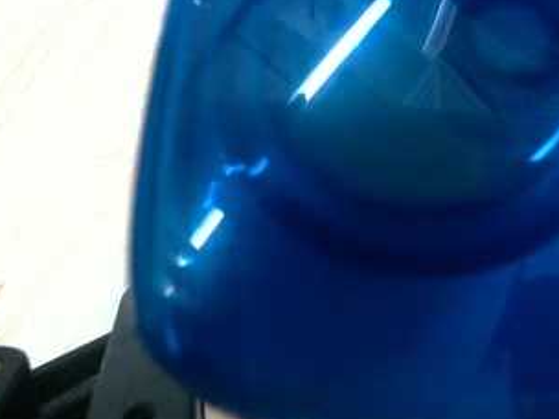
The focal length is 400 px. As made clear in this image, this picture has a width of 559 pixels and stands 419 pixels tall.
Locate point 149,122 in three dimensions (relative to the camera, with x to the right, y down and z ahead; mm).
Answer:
(-67, -46, 212)

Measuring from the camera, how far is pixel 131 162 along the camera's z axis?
0.669 ft

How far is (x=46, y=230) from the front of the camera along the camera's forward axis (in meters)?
0.201

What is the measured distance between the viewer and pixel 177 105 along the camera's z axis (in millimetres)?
212

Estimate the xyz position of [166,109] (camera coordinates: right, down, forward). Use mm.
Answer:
(-59, -52, 212)

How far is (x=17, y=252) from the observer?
20.0 centimetres

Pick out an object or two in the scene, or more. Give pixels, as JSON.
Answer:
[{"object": "blue bottle", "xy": [433, 219]}]

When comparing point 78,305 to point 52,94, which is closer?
point 78,305

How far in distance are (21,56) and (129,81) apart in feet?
0.216

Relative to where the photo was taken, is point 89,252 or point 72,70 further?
point 72,70

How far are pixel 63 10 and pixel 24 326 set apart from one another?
171mm

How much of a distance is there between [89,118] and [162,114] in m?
0.038

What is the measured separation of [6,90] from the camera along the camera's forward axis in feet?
0.729

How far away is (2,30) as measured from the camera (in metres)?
0.232

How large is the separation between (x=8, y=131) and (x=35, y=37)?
2.21 inches

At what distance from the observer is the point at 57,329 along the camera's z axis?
0.189 m

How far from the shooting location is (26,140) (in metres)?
0.214
